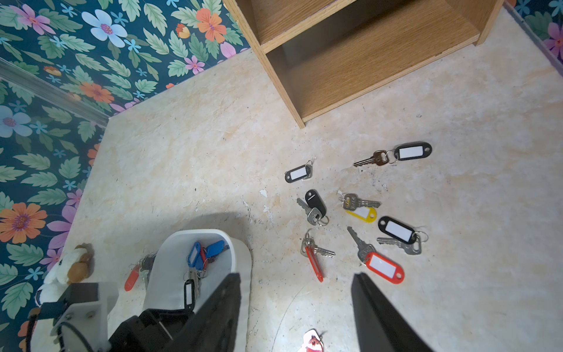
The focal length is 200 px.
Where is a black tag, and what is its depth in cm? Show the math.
Pixel: (313, 199)
Edge pixels: (307, 191), (323, 216)
Apparent span = √((323 - 307)² + (216 - 191)²) = 30 px
Real span ≈ 4.7 cm
Depth = focal length × real span / apparent span = 200 × 4.7 / 30 = 31.3 cm
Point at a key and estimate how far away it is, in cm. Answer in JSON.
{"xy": [380, 159], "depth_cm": 30.9}
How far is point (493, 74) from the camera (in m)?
0.291
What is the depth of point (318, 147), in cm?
35.9
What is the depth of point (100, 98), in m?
0.681
